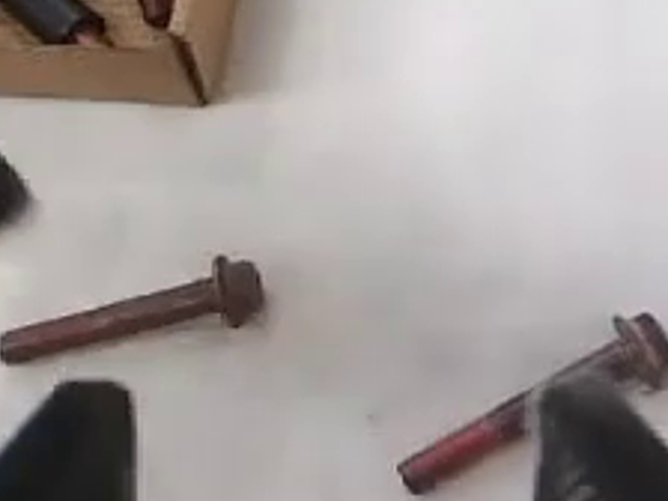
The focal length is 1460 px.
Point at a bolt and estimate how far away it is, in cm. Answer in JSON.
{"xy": [231, 293], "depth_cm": 39.2}
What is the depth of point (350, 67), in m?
0.44
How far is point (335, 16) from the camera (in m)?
0.45
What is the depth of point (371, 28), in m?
0.45
